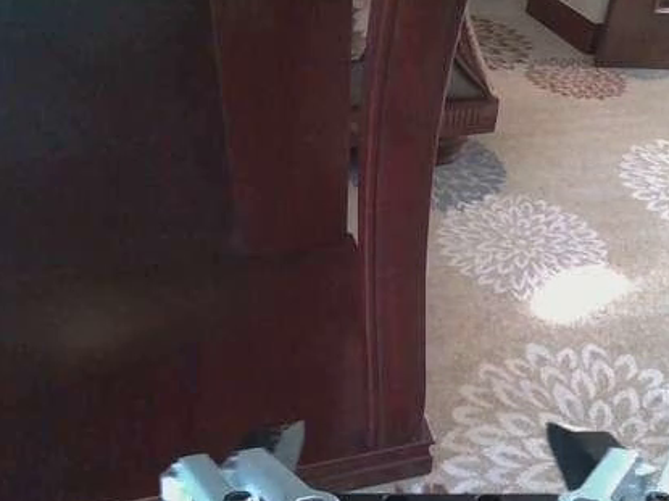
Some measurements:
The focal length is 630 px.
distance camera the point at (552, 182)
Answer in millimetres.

1364 millimetres

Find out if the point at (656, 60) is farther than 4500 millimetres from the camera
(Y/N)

N

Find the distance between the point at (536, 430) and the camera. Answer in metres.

0.829 metres

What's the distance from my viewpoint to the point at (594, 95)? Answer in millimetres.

1733 millimetres

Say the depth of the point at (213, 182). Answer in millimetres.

953 millimetres

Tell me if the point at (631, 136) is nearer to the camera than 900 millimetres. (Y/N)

N

